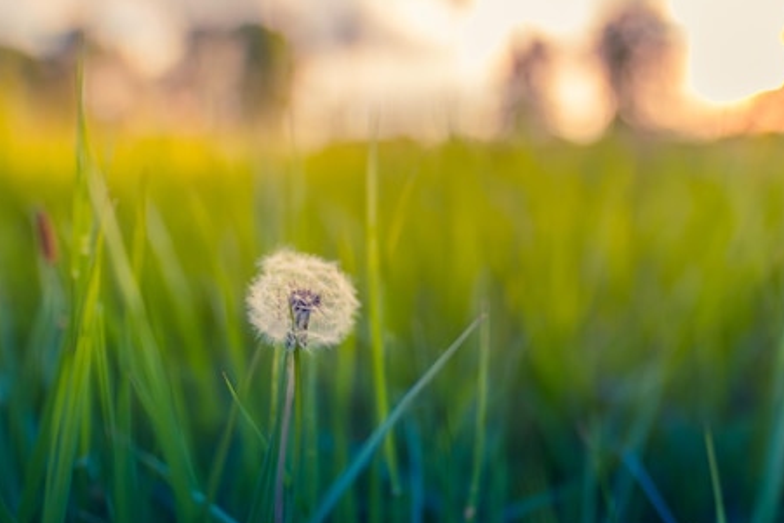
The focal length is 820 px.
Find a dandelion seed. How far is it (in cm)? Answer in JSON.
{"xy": [301, 301], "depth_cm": 28.0}
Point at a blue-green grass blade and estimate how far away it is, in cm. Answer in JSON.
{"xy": [659, 506], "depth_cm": 39.4}
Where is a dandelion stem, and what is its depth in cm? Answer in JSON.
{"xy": [284, 445], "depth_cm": 27.6}
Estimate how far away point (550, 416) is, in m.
0.51
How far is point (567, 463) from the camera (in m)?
0.47
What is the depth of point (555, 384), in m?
0.52
